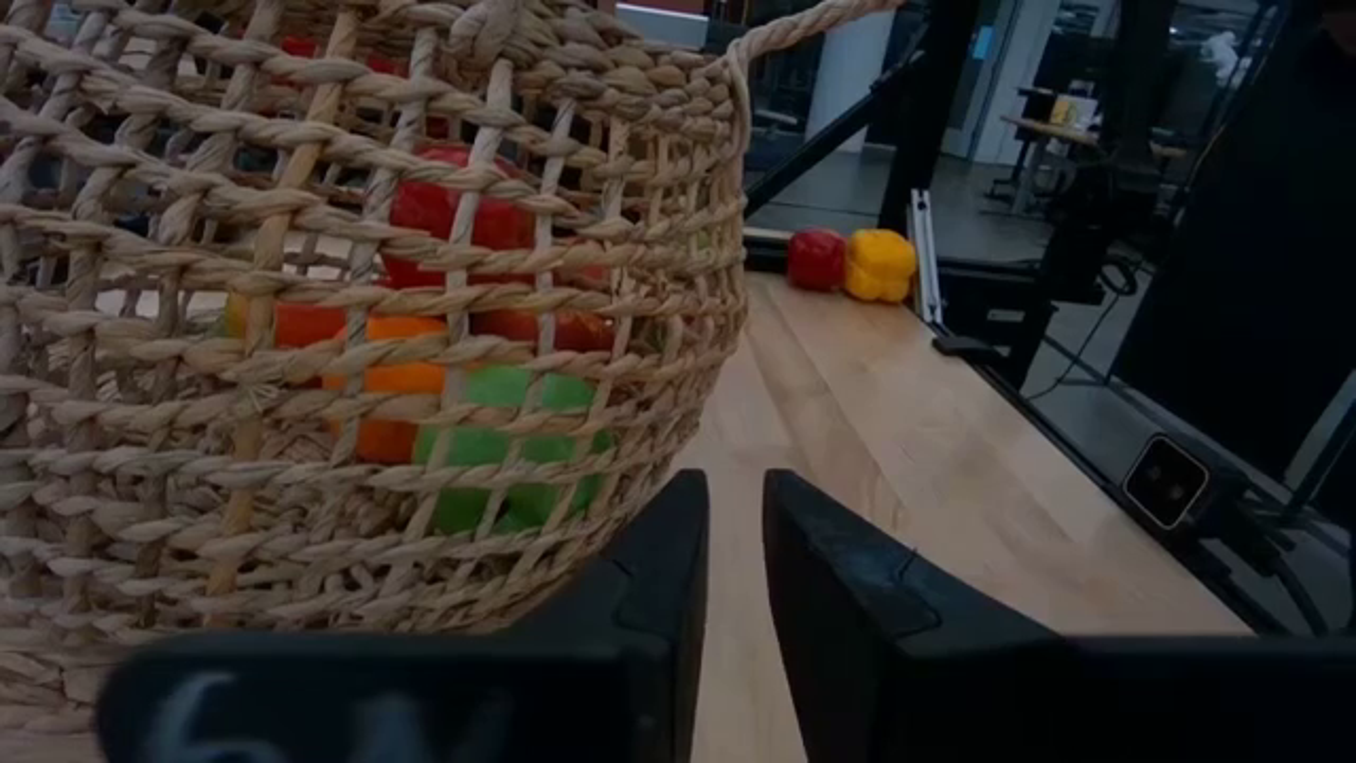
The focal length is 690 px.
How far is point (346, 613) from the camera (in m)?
0.216
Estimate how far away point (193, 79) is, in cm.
18.3
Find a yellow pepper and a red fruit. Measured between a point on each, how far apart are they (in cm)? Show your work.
Yellow pepper: pixel (882, 257), depth: about 67.2 cm
Red fruit: pixel (816, 251), depth: about 67.5 cm
Gap across the image: about 6.4 cm
Depth gap = 67.5 - 67.2 = 0.3 cm
Straight-line distance = sqrt(gap across the image^2 + depth gap^2) = sqrt(6.4^2 + 0.3^2) = 6.4 cm
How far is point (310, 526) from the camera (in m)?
0.199
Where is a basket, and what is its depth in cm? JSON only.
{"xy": [227, 126], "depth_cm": 18.0}
